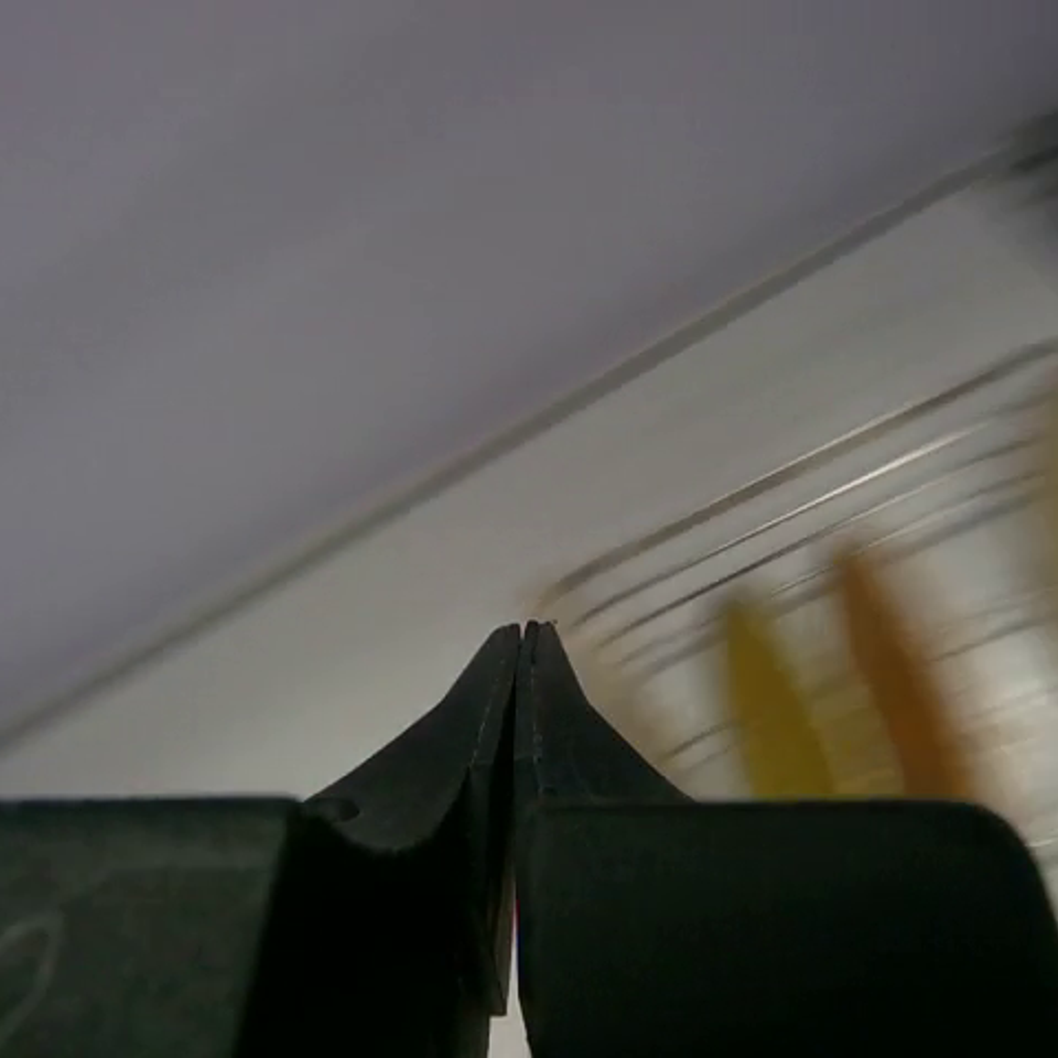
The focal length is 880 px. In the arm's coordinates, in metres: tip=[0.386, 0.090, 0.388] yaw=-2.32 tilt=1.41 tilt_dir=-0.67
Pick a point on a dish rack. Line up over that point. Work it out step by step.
Dish rack: at (836, 519)
Going straight down, the gripper lands at: (870, 893)
Error right in the image ≈ 0.020 m (measured parallel to the ground, though from here the point appears left of the landing spot)
Error up in the image ≈ 0.207 m
Image right, in the arm's axes = (cos(yaw), sin(yaw)) = (cos(-2.32), sin(-2.32)) = (-0.681, -0.732)
Image up, in the arm's axes = (-sin(yaw), cos(yaw)) = (0.732, -0.681)
Move = error right × image right + error up × image up = 0.020 × (-0.681, -0.732) + 0.207 × (0.732, -0.681) = (0.138, -0.156) m
New position = tip + move = (0.386, 0.090) + (0.138, -0.156) = (0.524, -0.066) m
Length of the move = √(0.138² + (-0.156)²) = 0.208 m
Lined up before moving (within 0.02 m)? 0.208 ≥ 0.02, so no
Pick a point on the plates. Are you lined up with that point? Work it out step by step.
Plates: at (895, 675)
Going straight down, the gripper lands at: (870, 893)
Error right in the image ≈ 0.034 m
Error up in the image ≈ 0.106 m
Image right, in the arm's axes = (cos(yaw), sin(yaw)) = (cos(-2.32), sin(-2.32)) = (-0.681, -0.732)
Image up, in the arm's axes = (-sin(yaw), cos(yaw)) = (0.732, -0.681)
Move = error right × image right + error up × image up = 0.034 × (-0.681, -0.732) + 0.106 × (0.732, -0.681) = (0.054, -0.097) m
New position = tip + move = (0.386, 0.090) + (0.054, -0.097) = (0.440, -0.007) m
Length of the move = √(0.054² + (-0.097)²) = 0.111 m
Lined up (within 0.02 m)? 0.111 ≥ 0.02, so no
